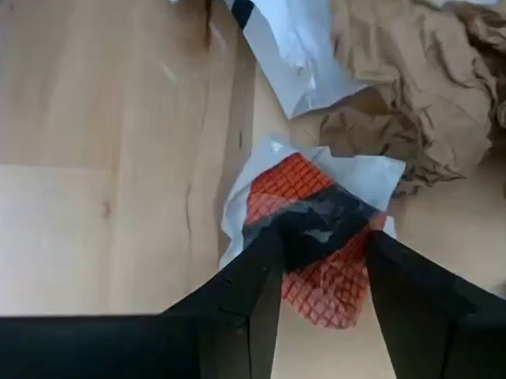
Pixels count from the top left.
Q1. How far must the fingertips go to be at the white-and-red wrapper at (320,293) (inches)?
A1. Roughly 0.6 inches

